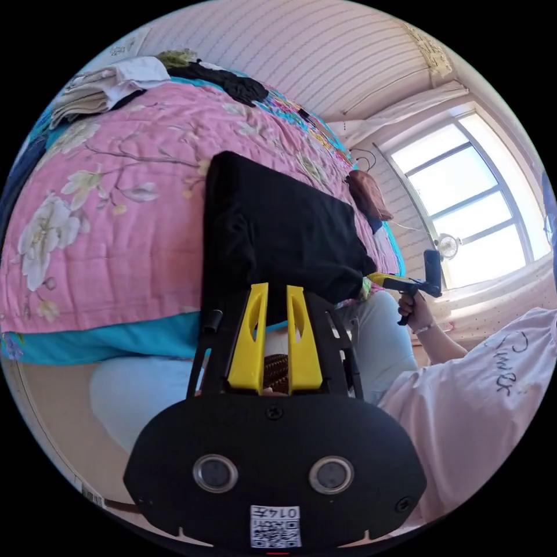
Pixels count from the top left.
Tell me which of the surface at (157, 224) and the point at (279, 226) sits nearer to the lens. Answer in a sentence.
Between the point at (279, 226) and the surface at (157, 224), the nearer to the camera turns out to be the surface at (157, 224).
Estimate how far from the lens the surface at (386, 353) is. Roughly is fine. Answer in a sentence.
The picture puts the surface at (386, 353) at a depth of 35 cm.
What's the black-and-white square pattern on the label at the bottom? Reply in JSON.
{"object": "QR code"}
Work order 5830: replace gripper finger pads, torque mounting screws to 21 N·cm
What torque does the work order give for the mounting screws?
The mounting screws should be torqued to 21 N·cm.
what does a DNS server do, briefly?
Translates domain names into IP addresses
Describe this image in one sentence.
A fisheye view from a black gripper with yellow fingers shows dark folded fabric at the edge of a bed, with a person in a light shirt holding another gripper near a bright window.
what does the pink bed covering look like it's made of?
It looks like soft woven fabric, probably cotton.
